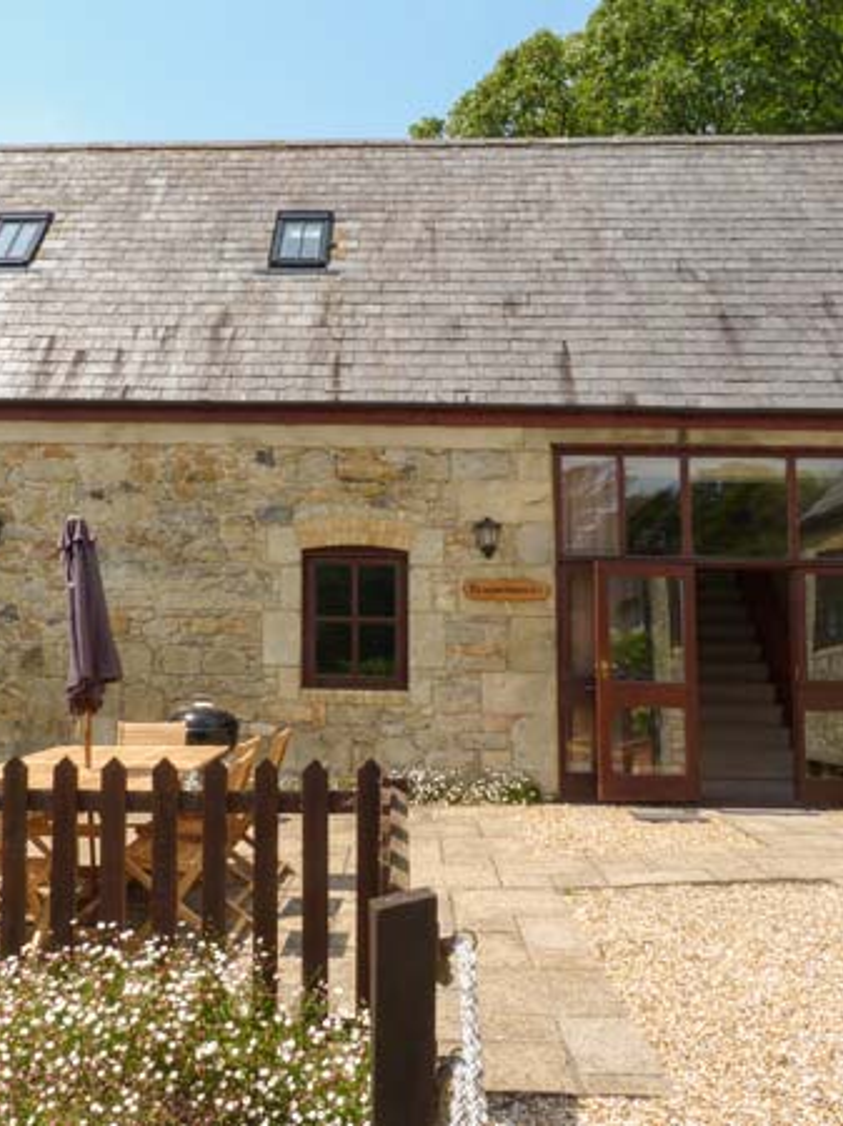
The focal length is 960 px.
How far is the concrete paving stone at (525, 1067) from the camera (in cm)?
323.2
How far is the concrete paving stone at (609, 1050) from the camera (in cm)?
340.4
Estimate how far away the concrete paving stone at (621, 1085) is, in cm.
312.7
